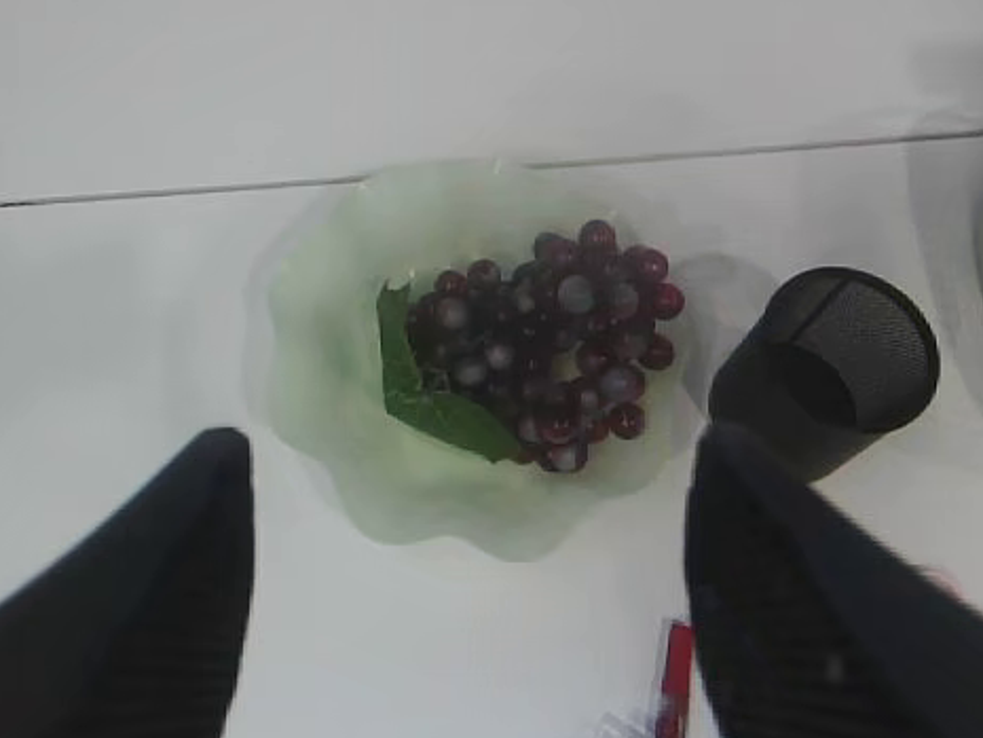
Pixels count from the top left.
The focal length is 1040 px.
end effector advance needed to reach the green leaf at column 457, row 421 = 354 mm.
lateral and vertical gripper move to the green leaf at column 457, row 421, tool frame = 2 mm left; 211 mm down.
